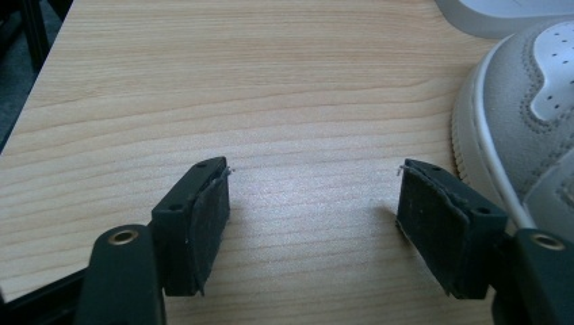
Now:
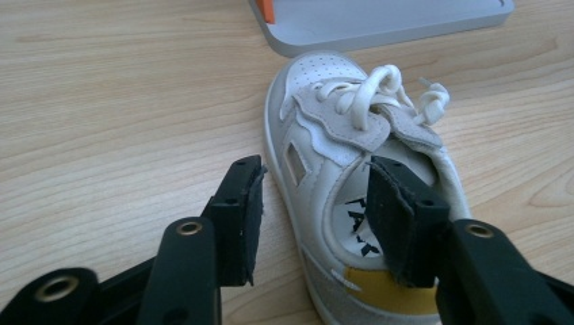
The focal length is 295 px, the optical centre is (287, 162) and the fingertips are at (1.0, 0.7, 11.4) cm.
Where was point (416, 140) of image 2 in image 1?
out of view
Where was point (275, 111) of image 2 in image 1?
[512, 104]
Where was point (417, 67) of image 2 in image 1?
out of view
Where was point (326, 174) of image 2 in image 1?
out of view
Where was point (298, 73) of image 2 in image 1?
[557, 48]
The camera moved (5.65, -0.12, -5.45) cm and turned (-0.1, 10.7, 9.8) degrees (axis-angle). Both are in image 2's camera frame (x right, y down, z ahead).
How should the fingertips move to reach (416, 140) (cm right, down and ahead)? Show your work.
Match in image 1: out of view, so can't triangulate
Depth by eye: about 10.0 cm
Right of the camera = (x - centre x) * depth / focal length = (416 - 287) * 10.0 / 295 = 4.4 cm
Down from the camera = (y - centre y) * depth / focal length = (140 - 162) * 10.0 / 295 = -0.7 cm
From the fingertips = (right, down, depth) - fingertips = (4.4, -0.7, 10.0) - (1.0, 0.7, 11.4) = (3.4, -1.4, -1.4) cm
Between the fingers? no
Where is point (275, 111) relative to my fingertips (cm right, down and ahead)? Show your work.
Match in image 1: (512, 104)
Lens distortion: small
With the camera's turn undone = (512, 104) rotated by (0.1, -10.7, -9.8) degrees = (424, 81)
Shift in x = 424 - 275 = 149 px
Pixels from centre = 424 - 287 = 137 px
Depth = (focal length * move right - pixels from centre * move ahead) / shift = (295 * 5.65 - 137 * (-5.45)) / 149 = (1666.75 - (-746.65)) / 149 = 2413.4 / 149 = 16.2 cm
Right of the camera = (x - centre x) * depth / focal length = (275 - 287) * 16.2 / 295 = -0.7 cm
Down from the camera = (y - centre y) * depth / focal length = (111 - 162) * 16.2 / 295 = -2.8 cm
From the fingertips = (right, down, depth) - fingertips = (-0.7, -2.8, 16.2) - (1.0, 0.7, 11.4) = (-1.7, -3.5, 4.8) cm
Between the fingers? no
